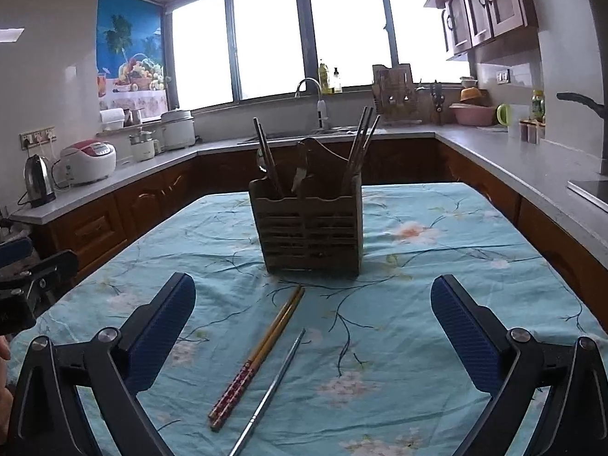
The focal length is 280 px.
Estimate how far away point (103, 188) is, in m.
0.99
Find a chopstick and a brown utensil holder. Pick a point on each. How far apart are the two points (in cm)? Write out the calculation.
Chopstick: at (265, 401), depth ~ 19.7 cm
Brown utensil holder: at (309, 233), depth ~ 38.5 cm
Difference in the image plane ~ 13.2 cm
Depth difference = 38.5 - 19.7 = 18.8 cm
Distance = sqrt(difference in the image plane**2 + depth difference**2) = sqrt(13.2**2 + 18.8**2) = 23.0 cm
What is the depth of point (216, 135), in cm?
231.3
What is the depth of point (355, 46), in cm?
201.6
